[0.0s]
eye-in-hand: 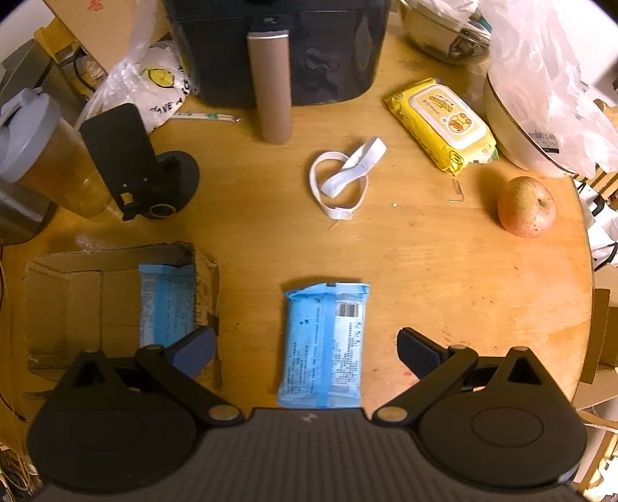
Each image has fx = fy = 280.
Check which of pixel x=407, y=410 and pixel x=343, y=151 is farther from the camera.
Pixel x=343, y=151.
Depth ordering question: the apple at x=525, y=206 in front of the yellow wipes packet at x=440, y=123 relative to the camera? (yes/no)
yes
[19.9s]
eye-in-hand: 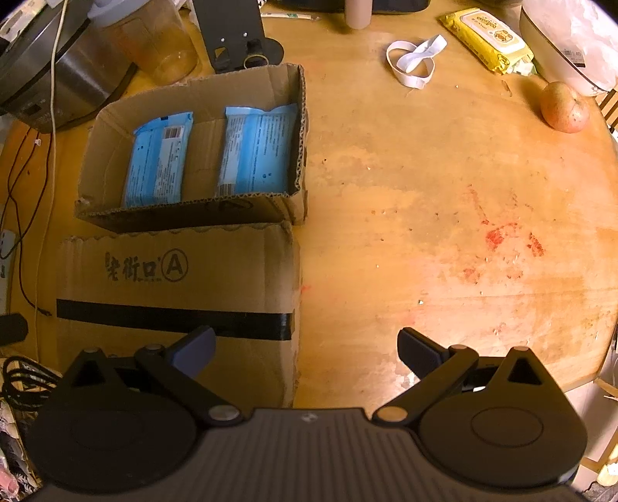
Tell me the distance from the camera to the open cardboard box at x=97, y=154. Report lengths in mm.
Maybe 236 millimetres.
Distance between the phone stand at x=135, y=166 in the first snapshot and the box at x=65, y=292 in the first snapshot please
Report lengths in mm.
Best guess: 201 millimetres.
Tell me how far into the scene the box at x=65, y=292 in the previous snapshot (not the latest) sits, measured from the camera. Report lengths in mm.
Looks like 269 millimetres.
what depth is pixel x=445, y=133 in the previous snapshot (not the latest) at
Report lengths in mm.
Somewhere near 283 millimetres.
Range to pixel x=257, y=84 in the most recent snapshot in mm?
Approximately 235 millimetres.
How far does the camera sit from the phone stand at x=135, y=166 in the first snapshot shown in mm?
Estimated at 222 millimetres.
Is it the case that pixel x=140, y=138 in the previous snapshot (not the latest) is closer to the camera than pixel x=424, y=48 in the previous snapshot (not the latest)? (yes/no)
yes
